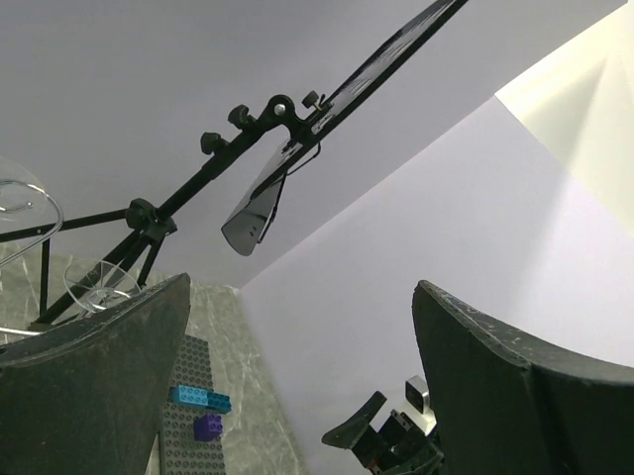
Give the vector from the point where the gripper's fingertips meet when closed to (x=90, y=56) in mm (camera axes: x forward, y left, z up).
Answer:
(343, 283, 253)

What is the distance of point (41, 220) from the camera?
25.30 inches

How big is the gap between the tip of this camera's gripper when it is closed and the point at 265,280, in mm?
1005

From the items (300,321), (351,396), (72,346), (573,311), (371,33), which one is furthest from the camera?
(300,321)

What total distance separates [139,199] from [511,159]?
0.81 meters

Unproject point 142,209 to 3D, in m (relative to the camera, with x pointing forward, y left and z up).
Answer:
(0.480, 0.216, 0.038)

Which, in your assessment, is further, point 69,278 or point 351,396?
point 351,396

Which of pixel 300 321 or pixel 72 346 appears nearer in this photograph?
pixel 72 346

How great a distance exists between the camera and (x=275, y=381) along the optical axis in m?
1.02

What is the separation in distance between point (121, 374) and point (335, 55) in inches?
26.54

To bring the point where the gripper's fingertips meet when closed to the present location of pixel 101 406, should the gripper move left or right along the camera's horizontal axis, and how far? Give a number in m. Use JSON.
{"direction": "left", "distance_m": 0.044}

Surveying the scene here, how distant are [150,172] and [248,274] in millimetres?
507

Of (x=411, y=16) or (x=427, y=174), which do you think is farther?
(x=427, y=174)

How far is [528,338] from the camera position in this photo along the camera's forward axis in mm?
90

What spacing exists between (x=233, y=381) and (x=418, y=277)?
49.9cm

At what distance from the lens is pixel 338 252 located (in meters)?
1.05

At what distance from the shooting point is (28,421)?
6.7cm

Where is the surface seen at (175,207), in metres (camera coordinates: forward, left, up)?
(0.492, 0.178, 0.042)

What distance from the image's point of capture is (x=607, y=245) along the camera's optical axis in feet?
2.54

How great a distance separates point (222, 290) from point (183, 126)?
559 millimetres

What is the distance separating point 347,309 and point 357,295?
44 mm

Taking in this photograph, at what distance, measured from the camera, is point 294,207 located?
0.97 meters

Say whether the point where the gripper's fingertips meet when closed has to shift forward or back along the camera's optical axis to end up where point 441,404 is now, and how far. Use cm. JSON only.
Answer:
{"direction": "back", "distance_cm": 3.6}

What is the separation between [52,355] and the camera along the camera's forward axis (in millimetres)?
74

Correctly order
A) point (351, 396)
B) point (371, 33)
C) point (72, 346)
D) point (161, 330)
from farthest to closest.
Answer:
point (351, 396) → point (371, 33) → point (161, 330) → point (72, 346)

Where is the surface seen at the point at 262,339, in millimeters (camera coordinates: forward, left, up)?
(1088, 150, -281)

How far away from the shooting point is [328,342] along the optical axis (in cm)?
100.2
